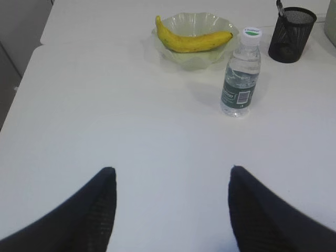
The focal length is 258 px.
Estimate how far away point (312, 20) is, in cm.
58.9
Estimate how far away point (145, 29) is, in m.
0.77
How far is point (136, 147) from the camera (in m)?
0.49
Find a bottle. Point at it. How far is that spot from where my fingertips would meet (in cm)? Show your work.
Where the fingertips would meet: at (172, 185), depth ≈ 12.0 cm
Bottle: at (241, 78), depth ≈ 45.7 cm
Ahead = object depth - fingertip depth = 45.7 - 12.0 = 33.7 cm
Right of the fingertips ≈ 12.7 cm
Down from the fingertips ≈ -10.0 cm
Total distance = √(ahead² + right² + down²) = √(33.7² + 12.7² + (-10.0)²) = 37.4 cm
